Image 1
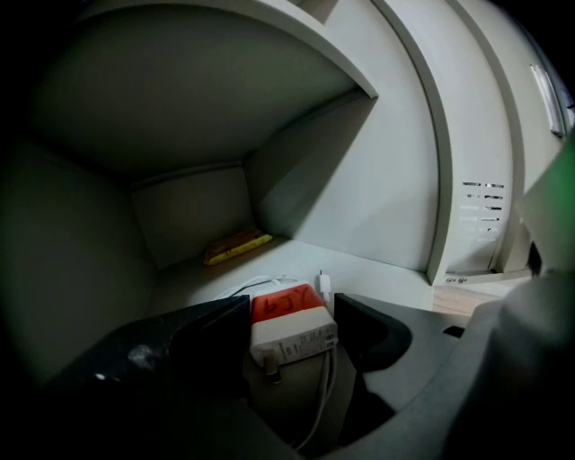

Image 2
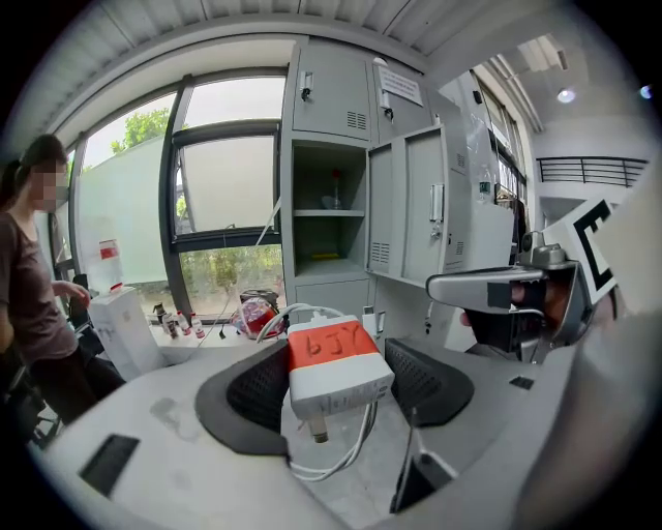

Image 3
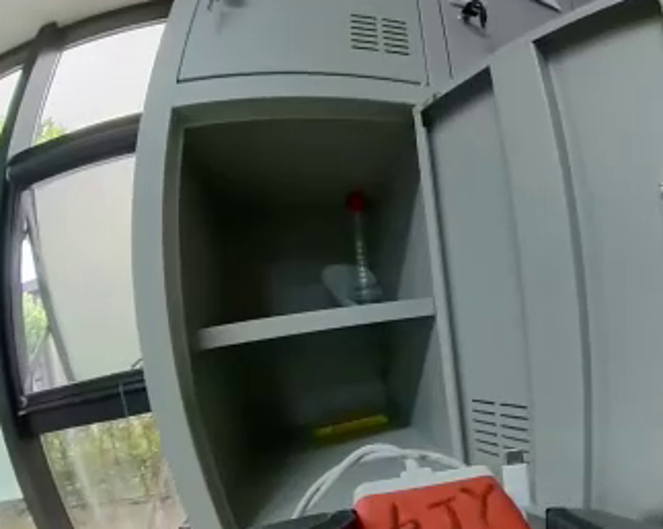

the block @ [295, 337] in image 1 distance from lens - 6.0 cm
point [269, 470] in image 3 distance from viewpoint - 40.0 cm
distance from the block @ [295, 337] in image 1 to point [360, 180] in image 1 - 16.4 cm
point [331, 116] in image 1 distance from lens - 13.6 cm
